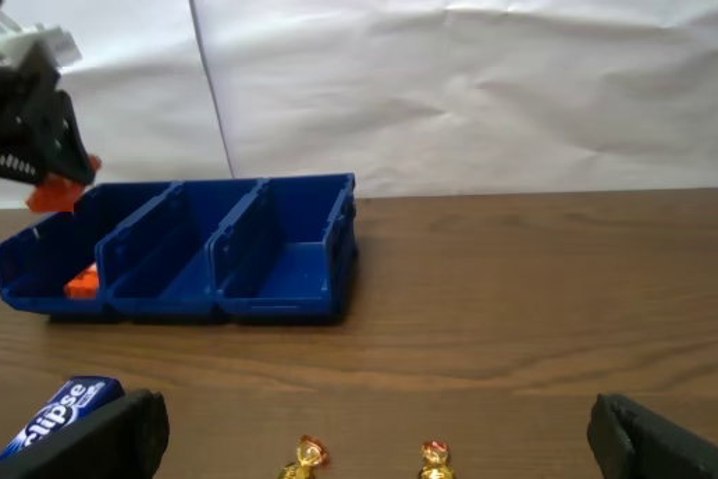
the tray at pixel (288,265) lateral offset from jaws: left by 106 millimetres
the orange box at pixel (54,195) side-to-side offset from the gripper axis: left by 291 millimetres
the orange box along-axis distance ahead of gripper: 292 millimetres
